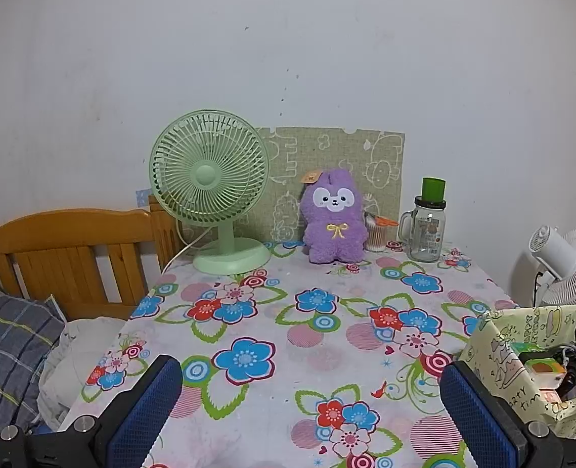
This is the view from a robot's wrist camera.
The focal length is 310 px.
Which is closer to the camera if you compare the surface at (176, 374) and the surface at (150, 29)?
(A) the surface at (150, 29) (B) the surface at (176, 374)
B
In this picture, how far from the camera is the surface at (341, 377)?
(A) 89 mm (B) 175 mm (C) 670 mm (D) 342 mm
D
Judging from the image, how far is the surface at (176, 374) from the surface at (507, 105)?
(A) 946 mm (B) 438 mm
A
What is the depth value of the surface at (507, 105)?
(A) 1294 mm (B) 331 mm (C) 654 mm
C
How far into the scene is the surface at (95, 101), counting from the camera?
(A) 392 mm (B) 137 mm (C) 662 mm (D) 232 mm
C
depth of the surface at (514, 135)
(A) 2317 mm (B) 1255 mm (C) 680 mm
C
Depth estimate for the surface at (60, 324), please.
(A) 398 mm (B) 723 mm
B
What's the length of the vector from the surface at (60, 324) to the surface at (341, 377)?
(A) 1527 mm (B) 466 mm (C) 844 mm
C
